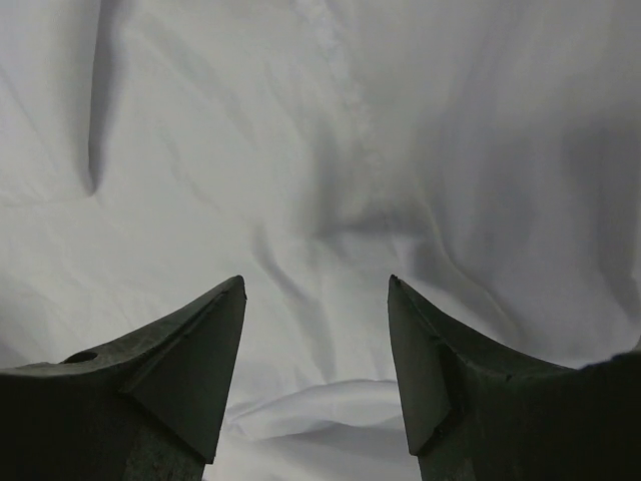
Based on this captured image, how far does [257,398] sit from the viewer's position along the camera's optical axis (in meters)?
0.256

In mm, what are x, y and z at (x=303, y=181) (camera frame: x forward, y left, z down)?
(161, 10, -23)

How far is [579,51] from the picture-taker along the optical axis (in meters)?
0.107

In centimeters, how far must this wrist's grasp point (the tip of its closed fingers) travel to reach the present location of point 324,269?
3.1

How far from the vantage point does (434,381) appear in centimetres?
8.1

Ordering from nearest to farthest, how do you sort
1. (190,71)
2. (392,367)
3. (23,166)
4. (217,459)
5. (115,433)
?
1. (115,433)
2. (190,71)
3. (392,367)
4. (23,166)
5. (217,459)

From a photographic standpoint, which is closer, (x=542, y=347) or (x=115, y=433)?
(x=115, y=433)

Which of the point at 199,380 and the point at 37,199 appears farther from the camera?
the point at 37,199

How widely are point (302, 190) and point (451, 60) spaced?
0.073 metres

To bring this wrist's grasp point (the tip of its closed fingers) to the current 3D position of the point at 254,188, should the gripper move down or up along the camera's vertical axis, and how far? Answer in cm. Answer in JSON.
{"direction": "up", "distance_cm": 4.0}

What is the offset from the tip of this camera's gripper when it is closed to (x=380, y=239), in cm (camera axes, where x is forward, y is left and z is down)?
(1.2, -2.6, -1.8)

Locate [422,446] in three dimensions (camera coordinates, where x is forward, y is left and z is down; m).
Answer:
(0.093, -0.022, 0.049)

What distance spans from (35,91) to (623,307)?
0.879ft

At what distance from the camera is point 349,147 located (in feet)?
0.476

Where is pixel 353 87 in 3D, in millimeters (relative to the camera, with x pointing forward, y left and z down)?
(135, -8, -52)

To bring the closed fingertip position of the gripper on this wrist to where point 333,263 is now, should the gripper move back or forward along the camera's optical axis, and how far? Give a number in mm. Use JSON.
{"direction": "forward", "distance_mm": 27}

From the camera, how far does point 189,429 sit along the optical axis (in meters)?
0.091

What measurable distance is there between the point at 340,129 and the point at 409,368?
0.085 metres

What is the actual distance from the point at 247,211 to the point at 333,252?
43 millimetres

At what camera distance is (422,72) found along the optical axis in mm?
125

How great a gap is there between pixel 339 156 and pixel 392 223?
0.033 m

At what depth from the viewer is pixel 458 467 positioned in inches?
2.89

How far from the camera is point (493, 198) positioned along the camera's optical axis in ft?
0.445

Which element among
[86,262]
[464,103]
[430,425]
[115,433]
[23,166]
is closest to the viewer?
[115,433]

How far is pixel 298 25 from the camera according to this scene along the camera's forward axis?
0.430 feet

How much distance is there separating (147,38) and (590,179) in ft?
0.554

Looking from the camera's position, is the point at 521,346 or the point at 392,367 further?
the point at 392,367
